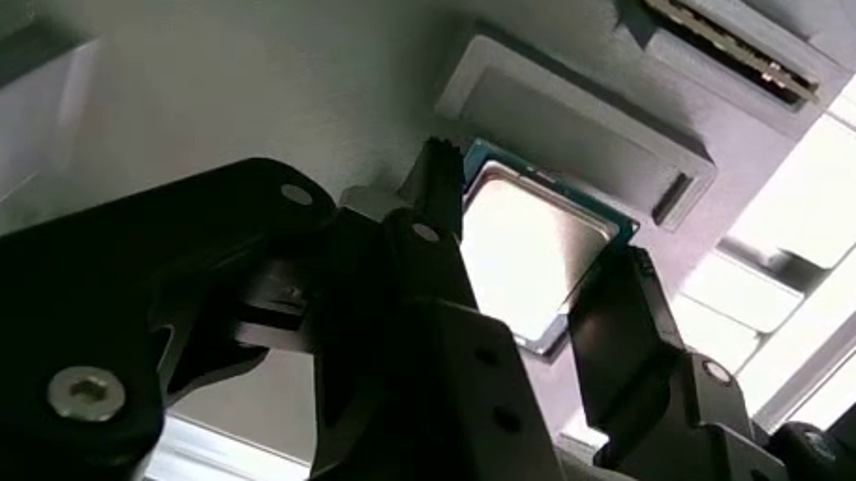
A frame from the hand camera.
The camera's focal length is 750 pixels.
- What would you say the width of the grey holder block at column 535, row 108 is in cm?
= 1.9
- how long is the thing, the grey holder block at column 535, row 108
[cm]
= 5.8
- Say the depth of the grey holder block at column 535, row 108. [cm]
= 14.9
